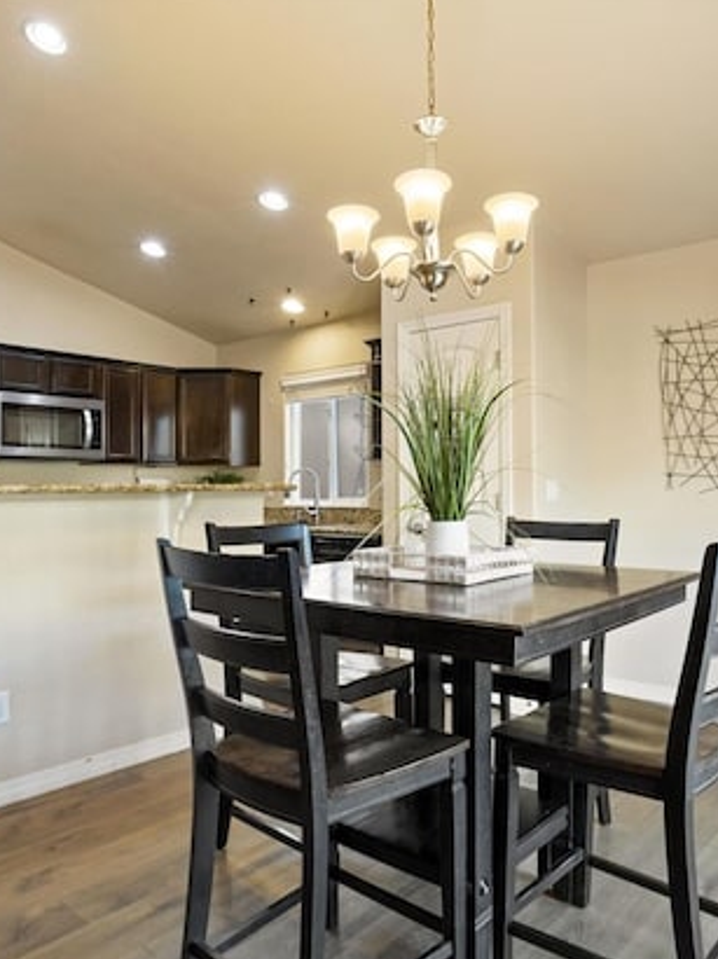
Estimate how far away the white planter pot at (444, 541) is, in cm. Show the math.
Endpoints: (424, 538), (470, 538)
True size ~ 12.1 cm
Apparent size = 470 - 424 = 46 px
Focal length ~ 730 px
Depth = focal length * true size / apparent size = 730 * 12.1 / 46 = 192.0 cm
